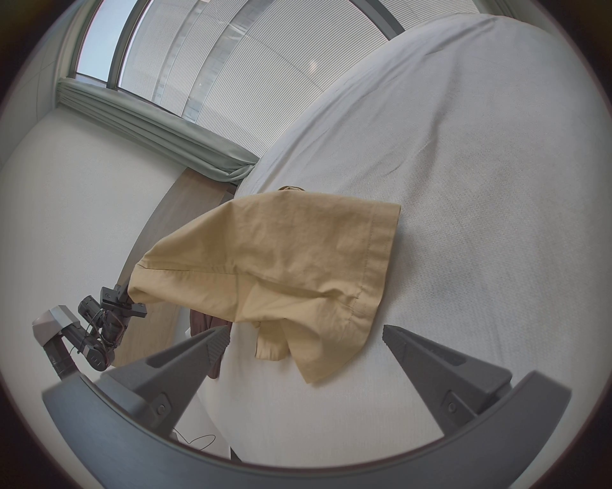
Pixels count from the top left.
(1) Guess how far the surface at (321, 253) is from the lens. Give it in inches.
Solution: 6.0 in.
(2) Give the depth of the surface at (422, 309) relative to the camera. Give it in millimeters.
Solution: 105 mm.
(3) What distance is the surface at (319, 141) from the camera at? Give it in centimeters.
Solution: 38.8 cm.
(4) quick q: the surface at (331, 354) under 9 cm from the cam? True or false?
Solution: False.
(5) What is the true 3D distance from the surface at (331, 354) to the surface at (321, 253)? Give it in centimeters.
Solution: 9.3 cm.
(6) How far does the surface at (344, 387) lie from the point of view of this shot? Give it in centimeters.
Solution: 12.1 cm.
